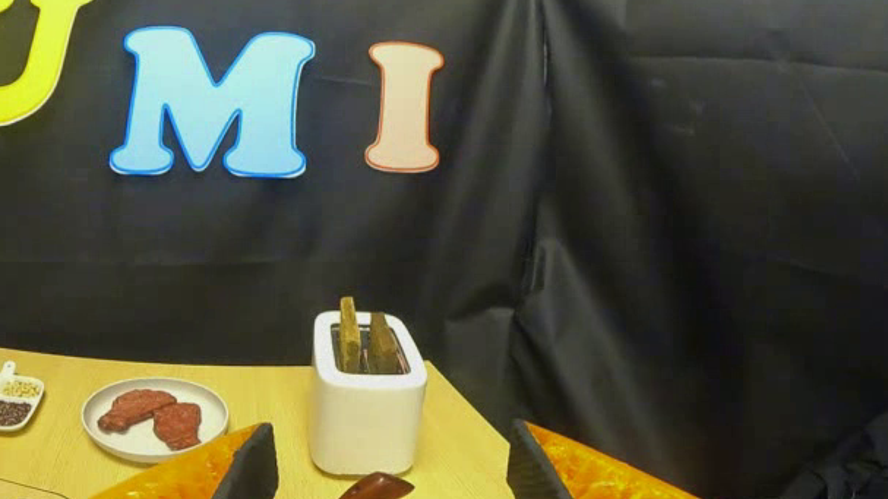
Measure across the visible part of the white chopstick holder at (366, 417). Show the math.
Real span ≈ 11.9 cm
Opposite edges: (313, 386), (425, 391)
Span in the image = √((425 − 313)² + (391 − 386)²) = 112 px
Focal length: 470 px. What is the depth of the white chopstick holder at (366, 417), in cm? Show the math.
Depth = focal length × real span / span in the image = 470 × 11.9 / 112 = 49.9 cm
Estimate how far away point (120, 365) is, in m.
0.670
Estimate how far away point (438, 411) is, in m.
0.658
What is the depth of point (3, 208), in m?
0.635
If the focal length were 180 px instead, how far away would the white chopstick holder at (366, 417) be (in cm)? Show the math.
Depth = focal length × real span / span in the image = 180 × 11.9 / 112 = 19.1 cm
